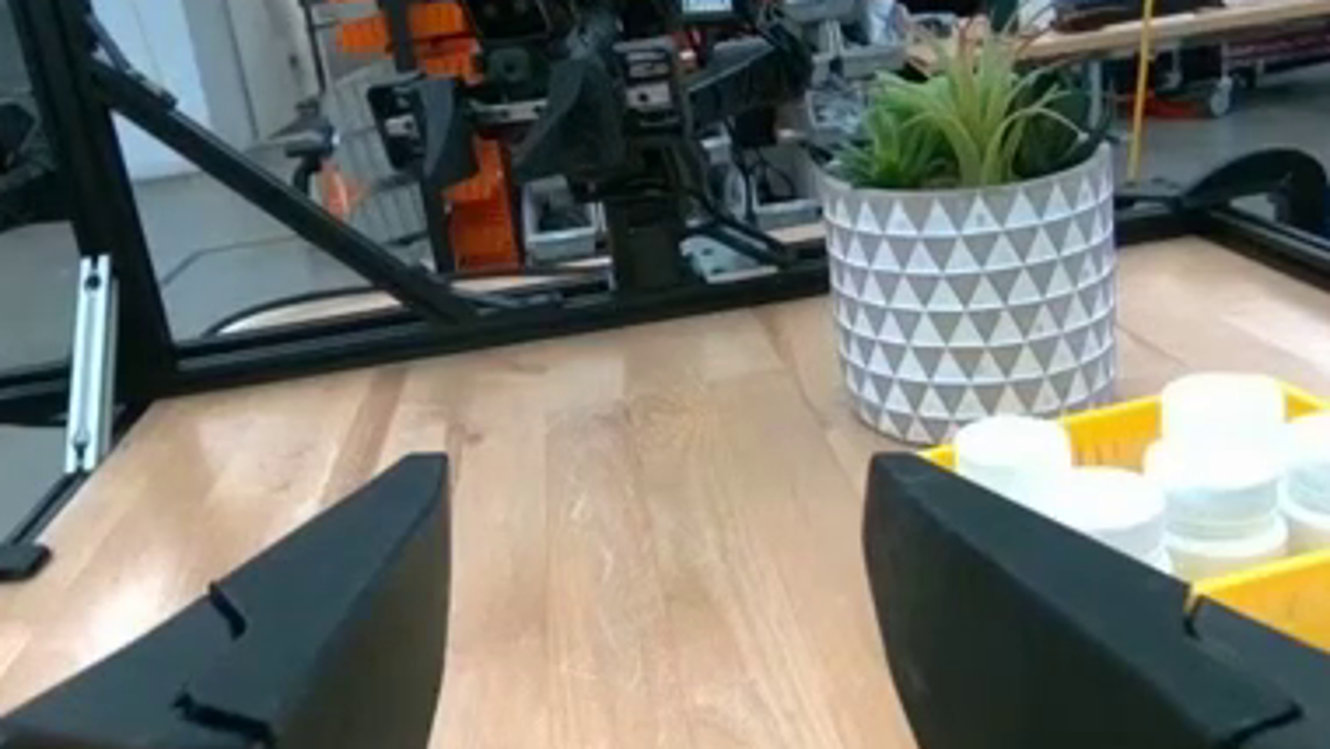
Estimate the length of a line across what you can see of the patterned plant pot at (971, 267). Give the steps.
True size ≈ 12.7 cm
Edges: (834, 317), (1116, 284)
Size in the image = √((1116 − 834)² + (317 − 284)²) = 284 px
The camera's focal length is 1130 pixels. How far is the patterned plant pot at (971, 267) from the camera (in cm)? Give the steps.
Depth = focal length × true size / size in the image = 1130 × 12.7 / 284 = 50.5 cm
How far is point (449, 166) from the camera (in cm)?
61.6
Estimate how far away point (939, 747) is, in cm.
8.9
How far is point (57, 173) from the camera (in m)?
0.73
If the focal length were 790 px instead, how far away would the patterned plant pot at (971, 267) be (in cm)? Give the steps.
Depth = focal length × true size / size in the image = 790 × 12.7 / 284 = 35.3 cm
